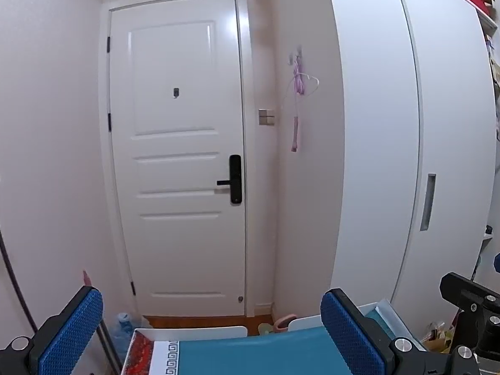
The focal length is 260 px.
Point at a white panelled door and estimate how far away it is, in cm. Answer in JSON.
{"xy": [177, 159], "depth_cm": 150.7}
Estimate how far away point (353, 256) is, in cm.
74.8
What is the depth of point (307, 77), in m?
0.793
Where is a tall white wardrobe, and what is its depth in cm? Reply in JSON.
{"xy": [381, 125], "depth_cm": 60.7}
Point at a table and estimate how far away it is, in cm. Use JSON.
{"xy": [213, 361], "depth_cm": 56.1}
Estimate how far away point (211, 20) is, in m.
1.226
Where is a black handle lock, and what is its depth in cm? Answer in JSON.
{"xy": [234, 179], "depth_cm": 152.2}
